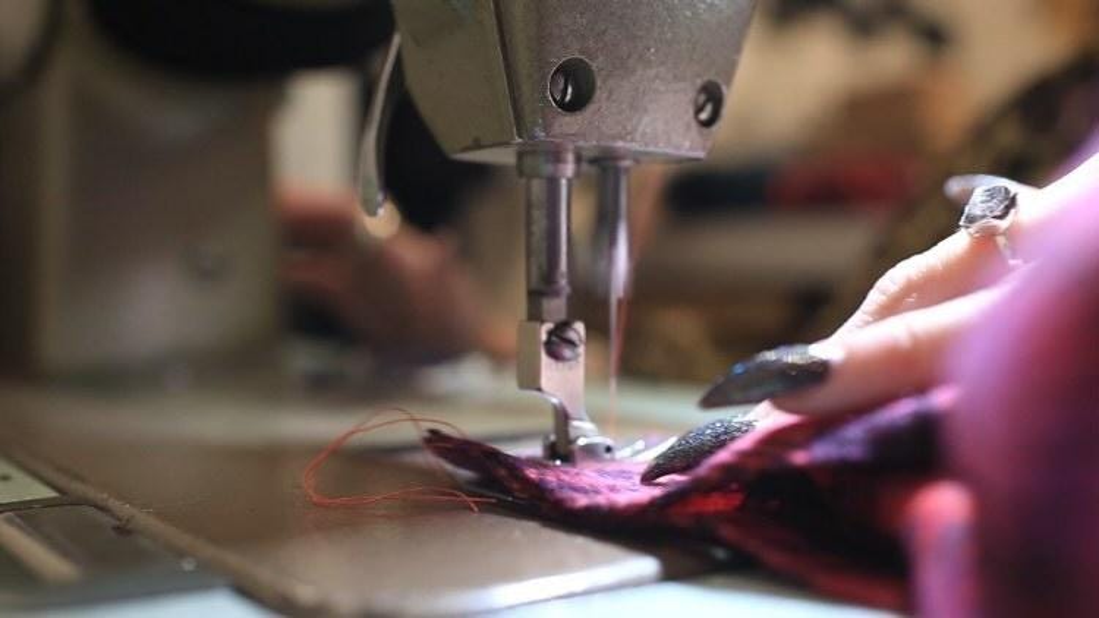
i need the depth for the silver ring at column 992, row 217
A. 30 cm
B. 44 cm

A.

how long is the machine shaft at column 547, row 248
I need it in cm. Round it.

3 cm

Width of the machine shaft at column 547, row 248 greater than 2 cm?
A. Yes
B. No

B.

